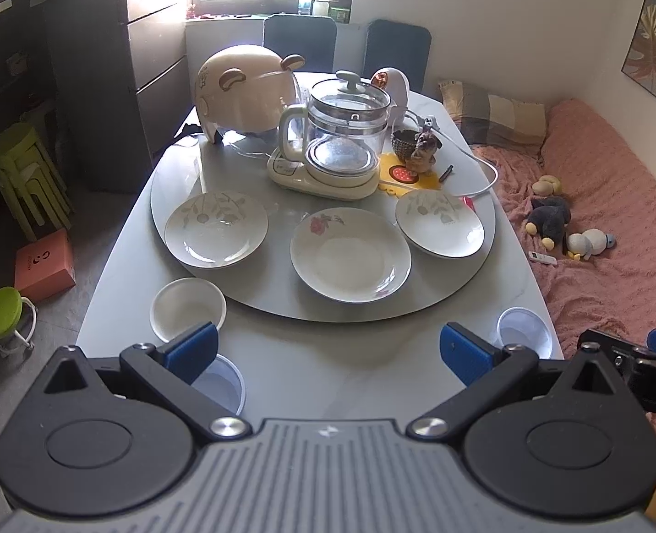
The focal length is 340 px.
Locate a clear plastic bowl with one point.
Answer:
(222, 384)

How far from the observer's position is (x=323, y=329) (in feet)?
1.762

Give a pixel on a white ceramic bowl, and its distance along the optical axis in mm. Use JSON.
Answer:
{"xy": [188, 308], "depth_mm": 521}

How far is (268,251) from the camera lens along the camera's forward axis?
606 mm

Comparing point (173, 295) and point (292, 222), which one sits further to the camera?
point (292, 222)

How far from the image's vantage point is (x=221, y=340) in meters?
0.509

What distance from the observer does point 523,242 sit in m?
1.255

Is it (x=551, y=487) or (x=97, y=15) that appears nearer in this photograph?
(x=551, y=487)

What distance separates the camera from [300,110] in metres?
0.597

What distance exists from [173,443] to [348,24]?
1.986 meters

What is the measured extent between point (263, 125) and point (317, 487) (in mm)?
750

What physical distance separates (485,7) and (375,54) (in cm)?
71.6

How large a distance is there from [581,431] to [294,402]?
453 millimetres

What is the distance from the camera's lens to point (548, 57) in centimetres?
146.8

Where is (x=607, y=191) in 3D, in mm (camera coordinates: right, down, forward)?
(1401, -351, 1264)

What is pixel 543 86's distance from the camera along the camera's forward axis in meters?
1.618

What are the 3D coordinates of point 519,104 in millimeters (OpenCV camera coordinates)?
(1165, -964, 1674)

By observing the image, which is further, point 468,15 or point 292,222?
point 468,15

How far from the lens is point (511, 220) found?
132.7 cm

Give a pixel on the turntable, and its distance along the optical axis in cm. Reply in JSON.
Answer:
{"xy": [279, 213], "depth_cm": 66.6}
